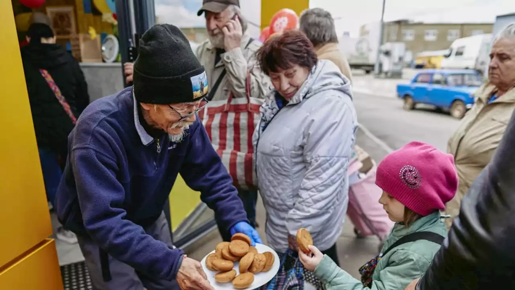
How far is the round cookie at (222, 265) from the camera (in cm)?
149.0
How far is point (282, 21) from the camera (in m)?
3.762
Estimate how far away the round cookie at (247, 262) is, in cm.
147.6
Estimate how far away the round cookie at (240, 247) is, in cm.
154.2
